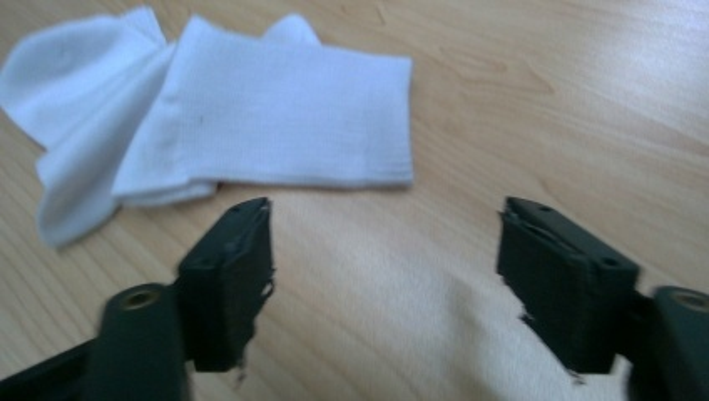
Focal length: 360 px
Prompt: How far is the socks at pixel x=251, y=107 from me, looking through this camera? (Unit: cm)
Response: 17cm

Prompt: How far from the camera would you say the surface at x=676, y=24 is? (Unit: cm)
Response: 19cm

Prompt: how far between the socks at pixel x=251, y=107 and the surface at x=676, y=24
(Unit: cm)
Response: 22cm

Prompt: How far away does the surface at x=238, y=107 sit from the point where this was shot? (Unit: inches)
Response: 7in

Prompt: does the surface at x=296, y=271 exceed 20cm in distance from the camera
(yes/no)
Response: No

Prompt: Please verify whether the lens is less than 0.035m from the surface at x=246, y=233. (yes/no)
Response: No

